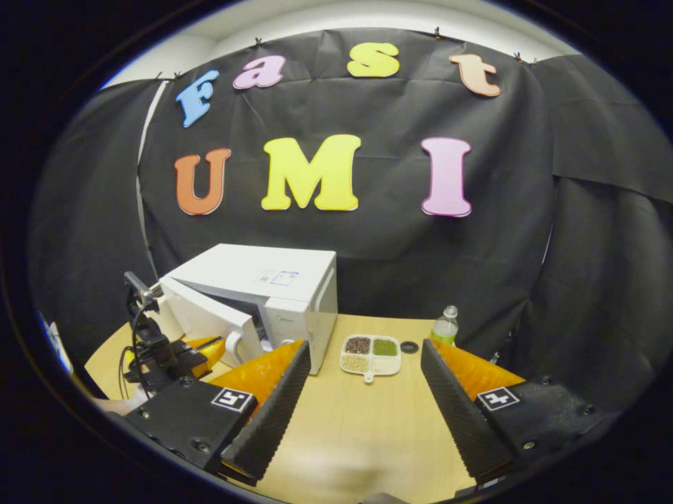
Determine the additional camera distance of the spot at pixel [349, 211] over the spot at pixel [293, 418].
41.2 cm
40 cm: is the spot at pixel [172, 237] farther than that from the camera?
yep
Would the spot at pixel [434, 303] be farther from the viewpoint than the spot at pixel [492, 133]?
yep
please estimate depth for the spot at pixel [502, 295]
70.8 cm
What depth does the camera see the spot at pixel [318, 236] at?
80.5 cm
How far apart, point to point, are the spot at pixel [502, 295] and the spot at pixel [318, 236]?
78.7 cm
